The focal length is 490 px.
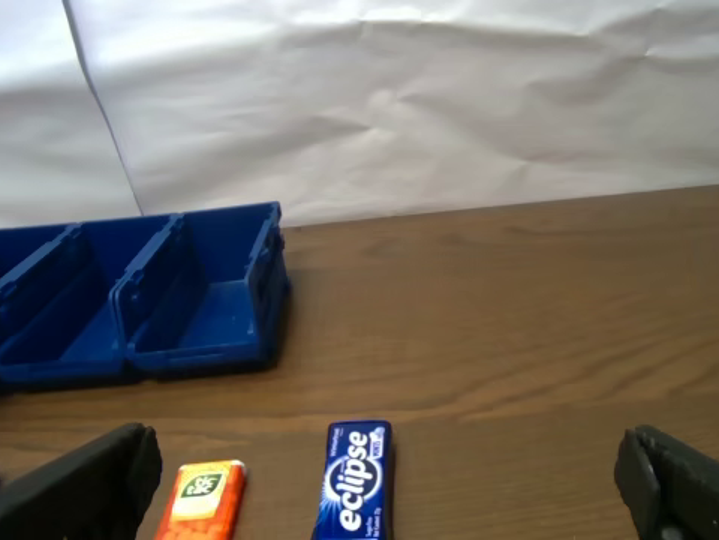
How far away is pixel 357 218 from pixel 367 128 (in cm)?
11.4

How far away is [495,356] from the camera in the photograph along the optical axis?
37.2cm

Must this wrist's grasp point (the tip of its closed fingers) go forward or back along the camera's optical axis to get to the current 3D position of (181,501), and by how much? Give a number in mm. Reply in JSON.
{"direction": "forward", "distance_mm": 174}

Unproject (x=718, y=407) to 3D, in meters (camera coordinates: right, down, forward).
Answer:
(0.233, 0.089, 0.300)

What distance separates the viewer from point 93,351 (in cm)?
43.6

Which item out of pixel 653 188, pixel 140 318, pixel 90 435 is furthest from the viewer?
pixel 653 188

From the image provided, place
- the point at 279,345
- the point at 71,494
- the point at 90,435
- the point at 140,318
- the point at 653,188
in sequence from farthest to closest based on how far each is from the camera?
the point at 653,188
the point at 279,345
the point at 140,318
the point at 90,435
the point at 71,494

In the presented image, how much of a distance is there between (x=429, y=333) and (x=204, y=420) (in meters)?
0.184

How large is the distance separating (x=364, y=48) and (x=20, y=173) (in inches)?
16.79

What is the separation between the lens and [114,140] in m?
0.577

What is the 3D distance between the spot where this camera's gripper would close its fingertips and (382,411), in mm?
247

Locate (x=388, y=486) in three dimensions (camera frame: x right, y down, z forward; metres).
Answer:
(0.016, 0.117, 0.263)

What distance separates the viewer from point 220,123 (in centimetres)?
56.6

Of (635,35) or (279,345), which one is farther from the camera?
(635,35)

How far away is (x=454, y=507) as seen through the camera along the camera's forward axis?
26.6 centimetres

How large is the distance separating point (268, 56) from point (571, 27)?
0.326m

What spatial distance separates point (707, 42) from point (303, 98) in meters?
0.455

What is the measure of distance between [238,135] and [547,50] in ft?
1.173

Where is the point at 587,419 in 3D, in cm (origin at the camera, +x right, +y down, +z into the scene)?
(14.9, 9.7, 30.7)

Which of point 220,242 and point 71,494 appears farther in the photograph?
point 220,242

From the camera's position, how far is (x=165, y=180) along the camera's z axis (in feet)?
1.970

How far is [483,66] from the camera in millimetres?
534

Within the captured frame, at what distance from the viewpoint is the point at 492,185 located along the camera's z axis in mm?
603

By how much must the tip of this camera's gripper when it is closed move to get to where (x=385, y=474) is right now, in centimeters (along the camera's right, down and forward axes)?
(0.7, 8.1, 16.8)

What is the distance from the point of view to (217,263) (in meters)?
0.506

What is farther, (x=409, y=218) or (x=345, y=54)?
(x=409, y=218)

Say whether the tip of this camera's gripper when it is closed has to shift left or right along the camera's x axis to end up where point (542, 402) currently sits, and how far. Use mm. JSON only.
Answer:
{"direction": "right", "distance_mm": 118}
